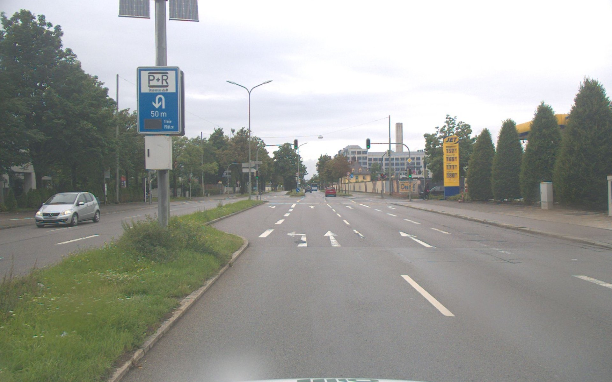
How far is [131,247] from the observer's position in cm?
957

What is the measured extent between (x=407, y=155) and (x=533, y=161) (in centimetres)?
2211

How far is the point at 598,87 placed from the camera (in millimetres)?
25718

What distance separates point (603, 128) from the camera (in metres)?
24.8

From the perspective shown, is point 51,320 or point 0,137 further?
point 0,137

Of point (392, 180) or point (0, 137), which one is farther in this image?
point (392, 180)

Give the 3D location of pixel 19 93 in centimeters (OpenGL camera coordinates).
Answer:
(-2015, 625, -3563)

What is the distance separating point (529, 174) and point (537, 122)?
3.08 meters

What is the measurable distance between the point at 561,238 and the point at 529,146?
636 inches

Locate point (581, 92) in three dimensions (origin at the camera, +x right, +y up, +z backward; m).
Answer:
(13.69, 4.61, -26.02)

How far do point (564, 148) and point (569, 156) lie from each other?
61 centimetres

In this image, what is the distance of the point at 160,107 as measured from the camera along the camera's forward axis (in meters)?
11.9

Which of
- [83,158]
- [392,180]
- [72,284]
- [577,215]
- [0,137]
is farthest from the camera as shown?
[392,180]

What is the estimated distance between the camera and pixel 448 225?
21403 millimetres

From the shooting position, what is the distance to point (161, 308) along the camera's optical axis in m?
5.77

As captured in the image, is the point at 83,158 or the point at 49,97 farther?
the point at 83,158

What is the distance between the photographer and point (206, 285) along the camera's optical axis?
7.74m

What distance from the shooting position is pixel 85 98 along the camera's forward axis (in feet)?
123

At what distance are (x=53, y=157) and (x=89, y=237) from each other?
82.0 feet

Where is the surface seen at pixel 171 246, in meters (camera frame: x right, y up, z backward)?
(-2.58, -1.04, -9.55)

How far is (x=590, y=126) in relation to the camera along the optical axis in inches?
987

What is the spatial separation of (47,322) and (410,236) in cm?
1286

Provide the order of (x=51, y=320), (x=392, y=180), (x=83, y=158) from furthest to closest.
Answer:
(x=392, y=180) > (x=83, y=158) > (x=51, y=320)
